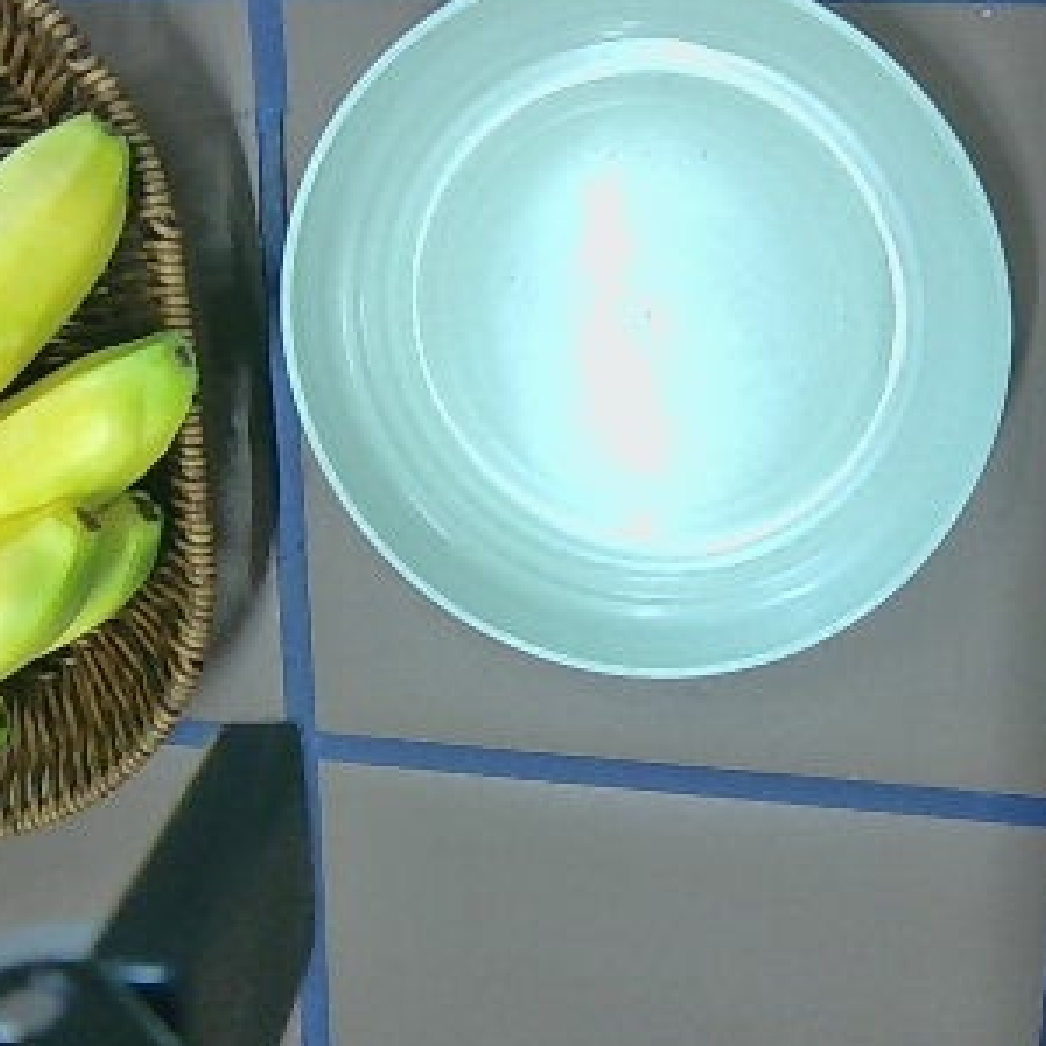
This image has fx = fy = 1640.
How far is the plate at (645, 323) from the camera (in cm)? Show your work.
True size ≈ 19.7 cm
Opposite edges: (281, 314), (1009, 314)
Size in the image = 1009 − 281 = 728 px
Distance = focal length × true size / size in the image = 1640 × 19.7 / 728 = 44.4 cm
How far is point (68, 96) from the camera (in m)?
0.442
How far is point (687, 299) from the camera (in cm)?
45.0
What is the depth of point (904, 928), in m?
0.499
